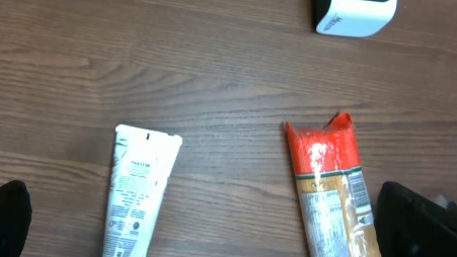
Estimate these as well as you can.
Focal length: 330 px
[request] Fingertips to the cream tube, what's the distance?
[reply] Approx. 28.3 centimeters.
